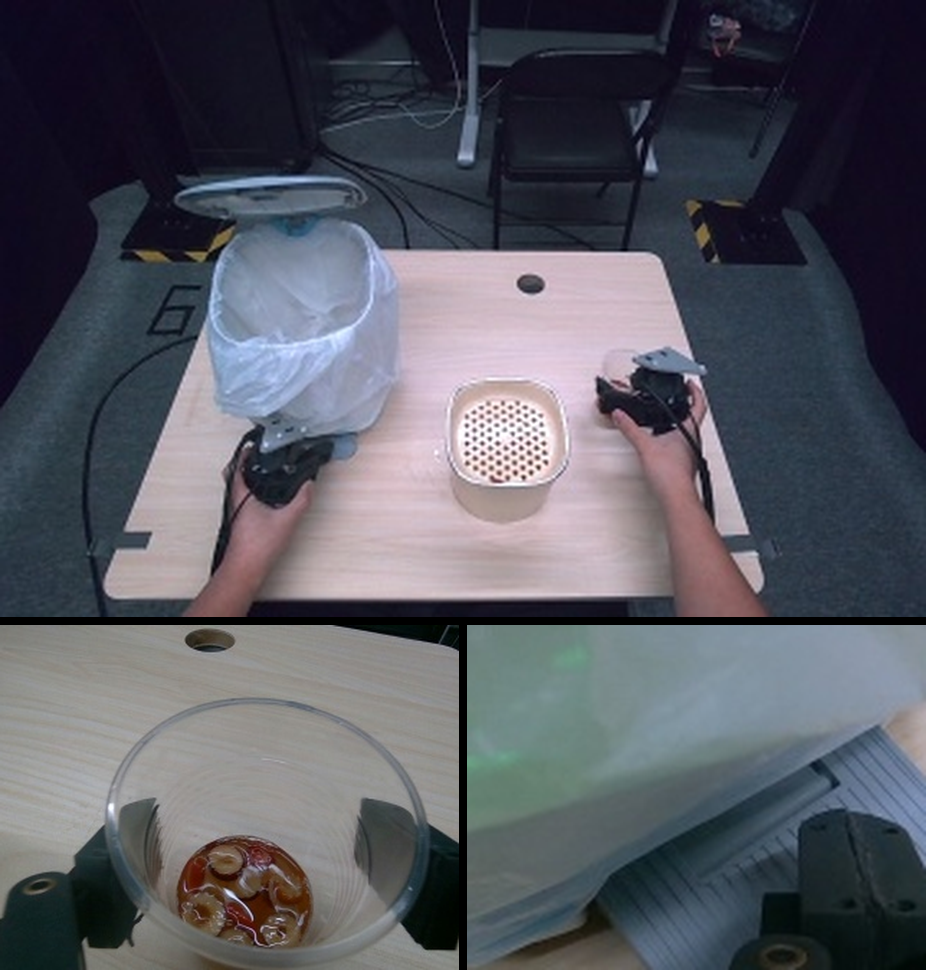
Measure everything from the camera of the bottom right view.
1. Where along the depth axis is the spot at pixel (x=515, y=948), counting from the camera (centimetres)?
11.4 cm.
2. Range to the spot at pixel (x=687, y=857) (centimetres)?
Around 12.5 cm.
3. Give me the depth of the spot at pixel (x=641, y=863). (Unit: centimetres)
Maybe 12.5 cm.
